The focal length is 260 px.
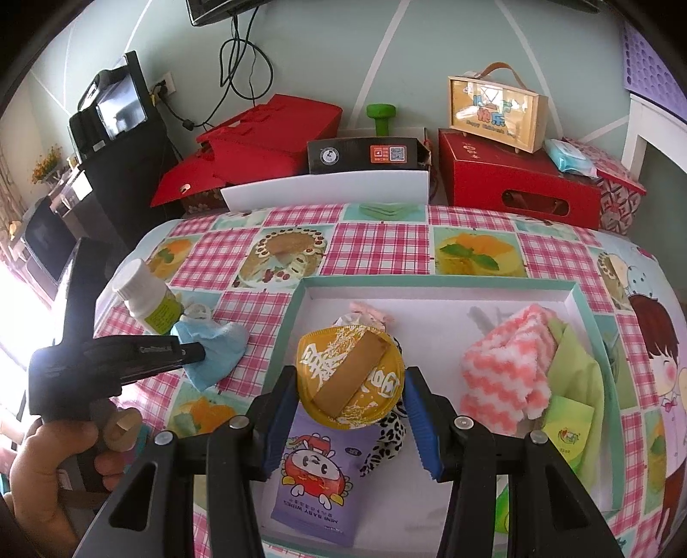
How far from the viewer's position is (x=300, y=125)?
17.57 inches

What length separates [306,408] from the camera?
0.355ft

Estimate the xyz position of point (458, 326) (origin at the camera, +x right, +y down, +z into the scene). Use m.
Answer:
(0.100, 0.022, 0.225)

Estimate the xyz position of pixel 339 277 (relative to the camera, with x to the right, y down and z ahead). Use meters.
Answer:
(-0.008, -0.023, 0.249)

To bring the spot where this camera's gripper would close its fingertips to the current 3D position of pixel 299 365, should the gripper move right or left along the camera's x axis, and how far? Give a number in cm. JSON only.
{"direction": "left", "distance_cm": 2.3}

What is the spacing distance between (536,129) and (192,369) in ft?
2.11

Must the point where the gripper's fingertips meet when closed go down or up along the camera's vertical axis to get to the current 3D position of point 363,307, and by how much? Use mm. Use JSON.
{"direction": "up", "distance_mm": 32}

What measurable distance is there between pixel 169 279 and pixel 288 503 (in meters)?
0.37

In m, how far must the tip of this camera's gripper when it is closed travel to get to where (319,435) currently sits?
0.05

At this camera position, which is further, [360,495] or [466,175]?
[466,175]

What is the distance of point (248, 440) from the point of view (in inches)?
2.69

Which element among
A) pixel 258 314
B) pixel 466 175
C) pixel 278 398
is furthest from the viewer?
pixel 466 175

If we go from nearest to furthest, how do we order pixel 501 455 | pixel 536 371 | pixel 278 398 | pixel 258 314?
1. pixel 501 455
2. pixel 278 398
3. pixel 536 371
4. pixel 258 314

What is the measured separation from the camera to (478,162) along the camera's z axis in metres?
0.36

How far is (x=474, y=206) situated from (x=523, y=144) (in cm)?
19.1

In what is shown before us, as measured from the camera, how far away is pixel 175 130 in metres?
0.62

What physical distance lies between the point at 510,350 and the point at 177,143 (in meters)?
1.06

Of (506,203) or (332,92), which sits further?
(332,92)

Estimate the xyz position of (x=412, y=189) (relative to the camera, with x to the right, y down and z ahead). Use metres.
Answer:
(0.103, -0.182, 0.388)

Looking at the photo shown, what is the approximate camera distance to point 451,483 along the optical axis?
14.4 cm

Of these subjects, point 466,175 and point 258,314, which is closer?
point 258,314

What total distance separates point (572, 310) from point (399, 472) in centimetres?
23.3

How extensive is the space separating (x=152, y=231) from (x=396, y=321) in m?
0.60

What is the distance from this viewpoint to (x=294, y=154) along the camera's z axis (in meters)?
0.40

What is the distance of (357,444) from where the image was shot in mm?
134

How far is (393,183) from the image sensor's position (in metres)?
0.39

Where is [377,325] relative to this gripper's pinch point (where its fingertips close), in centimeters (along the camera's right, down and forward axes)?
(2.3, -1.8, 8.6)
